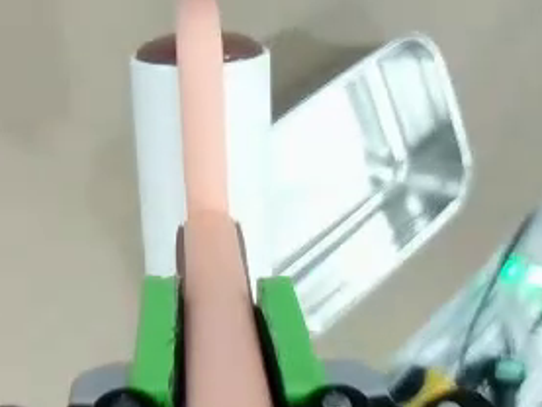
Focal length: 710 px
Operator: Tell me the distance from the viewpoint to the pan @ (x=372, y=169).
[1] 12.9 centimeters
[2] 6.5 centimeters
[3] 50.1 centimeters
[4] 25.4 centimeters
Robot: [3]
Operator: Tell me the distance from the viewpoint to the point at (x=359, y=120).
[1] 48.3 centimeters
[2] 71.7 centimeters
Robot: [1]
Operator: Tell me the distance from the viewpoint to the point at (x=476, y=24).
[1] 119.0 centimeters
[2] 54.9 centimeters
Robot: [2]
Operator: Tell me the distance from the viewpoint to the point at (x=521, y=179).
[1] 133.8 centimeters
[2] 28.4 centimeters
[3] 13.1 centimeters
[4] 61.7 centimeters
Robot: [4]
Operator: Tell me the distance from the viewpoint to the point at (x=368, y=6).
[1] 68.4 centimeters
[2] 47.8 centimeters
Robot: [2]
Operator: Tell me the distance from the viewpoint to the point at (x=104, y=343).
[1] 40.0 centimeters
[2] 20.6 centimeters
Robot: [1]
